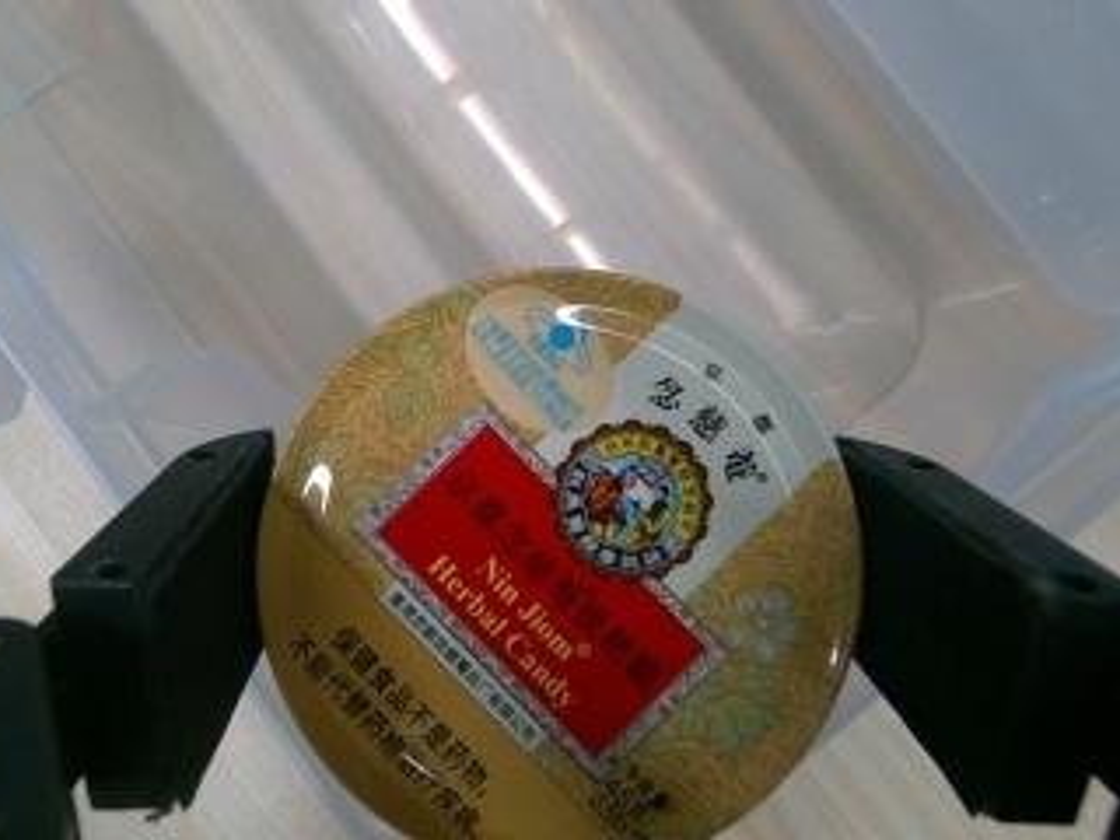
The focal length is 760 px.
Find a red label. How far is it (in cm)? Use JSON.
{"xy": [582, 635], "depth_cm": 7.5}
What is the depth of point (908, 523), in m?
0.076
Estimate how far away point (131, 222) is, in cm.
21.2
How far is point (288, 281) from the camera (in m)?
0.212
